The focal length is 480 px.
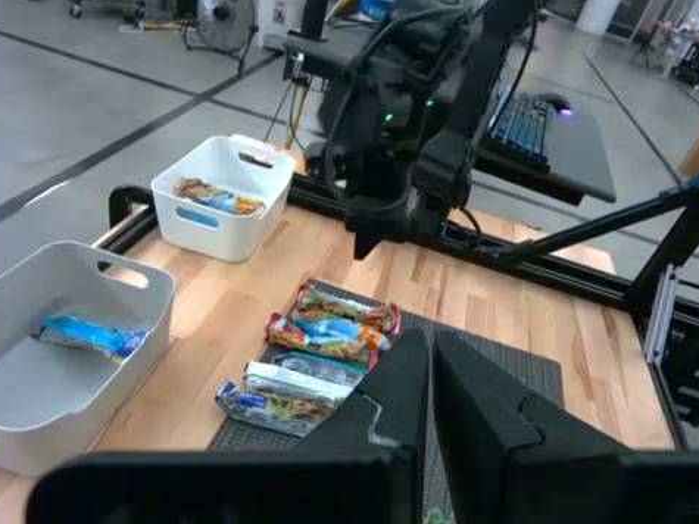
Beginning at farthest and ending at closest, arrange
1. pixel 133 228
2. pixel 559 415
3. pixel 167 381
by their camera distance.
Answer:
pixel 133 228 > pixel 167 381 > pixel 559 415

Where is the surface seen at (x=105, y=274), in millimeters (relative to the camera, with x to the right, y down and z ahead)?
(-256, 13, 520)

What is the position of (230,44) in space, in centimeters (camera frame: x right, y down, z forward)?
(-89.0, -163.4, 366.1)

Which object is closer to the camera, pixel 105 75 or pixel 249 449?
pixel 249 449

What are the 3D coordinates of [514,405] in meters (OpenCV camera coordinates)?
(0.024, 0.021, 0.067)

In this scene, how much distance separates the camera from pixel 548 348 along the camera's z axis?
0.64 metres

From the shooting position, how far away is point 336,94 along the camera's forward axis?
42.5 centimetres

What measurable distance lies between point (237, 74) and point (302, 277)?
3.31 m

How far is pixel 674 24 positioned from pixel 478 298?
6.08 meters

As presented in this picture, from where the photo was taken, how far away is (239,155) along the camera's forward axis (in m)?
0.77

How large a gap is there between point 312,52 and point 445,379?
1040 mm

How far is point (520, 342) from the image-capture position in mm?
634

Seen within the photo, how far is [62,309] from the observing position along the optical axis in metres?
0.53

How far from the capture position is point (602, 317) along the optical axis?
2.353 ft

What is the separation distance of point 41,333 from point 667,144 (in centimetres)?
489.4

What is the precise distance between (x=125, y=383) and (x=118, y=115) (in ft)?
8.75

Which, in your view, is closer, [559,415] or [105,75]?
[559,415]

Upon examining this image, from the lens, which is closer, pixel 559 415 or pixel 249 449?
pixel 559 415

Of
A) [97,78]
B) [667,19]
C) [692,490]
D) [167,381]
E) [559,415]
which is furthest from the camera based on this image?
[667,19]

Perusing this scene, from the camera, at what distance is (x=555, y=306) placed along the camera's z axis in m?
0.71

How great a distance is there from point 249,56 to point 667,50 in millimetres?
4675

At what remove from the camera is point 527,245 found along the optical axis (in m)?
0.73

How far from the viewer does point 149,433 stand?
44.3cm
